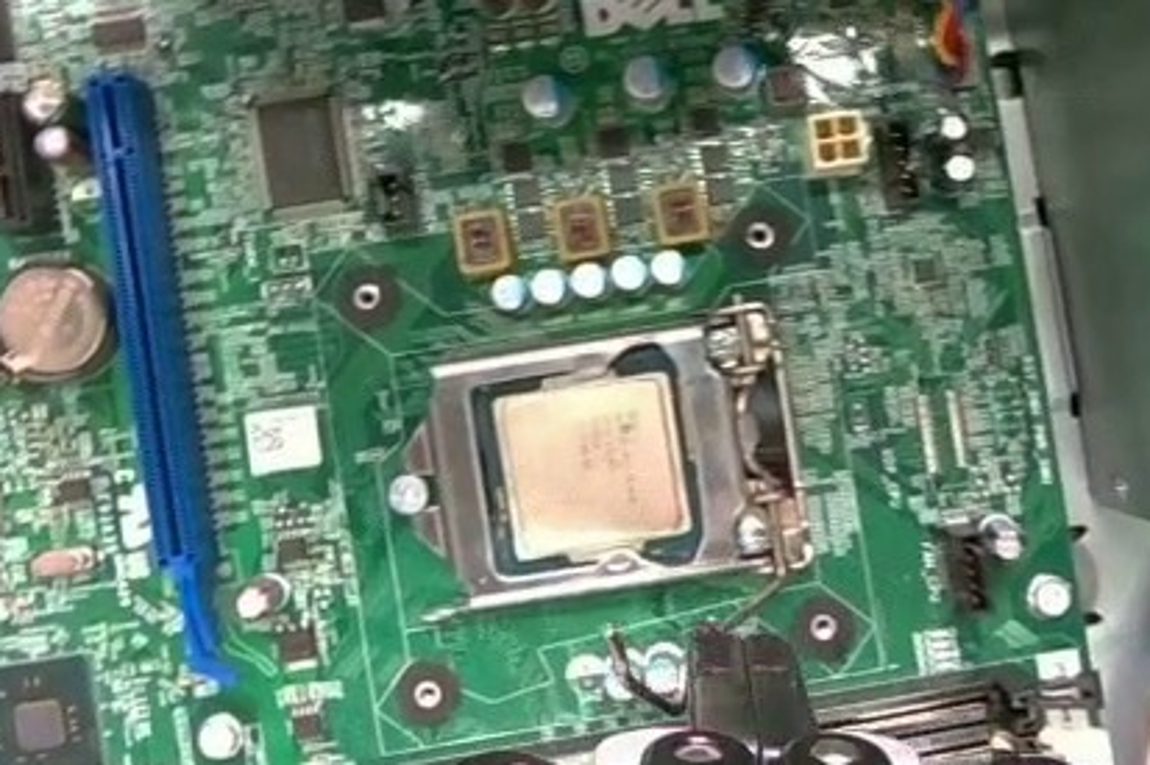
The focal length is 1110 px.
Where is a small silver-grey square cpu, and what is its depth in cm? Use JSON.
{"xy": [594, 477], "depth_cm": 20.2}
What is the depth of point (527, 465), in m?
0.202
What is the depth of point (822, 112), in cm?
21.1
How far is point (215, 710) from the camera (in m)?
0.205
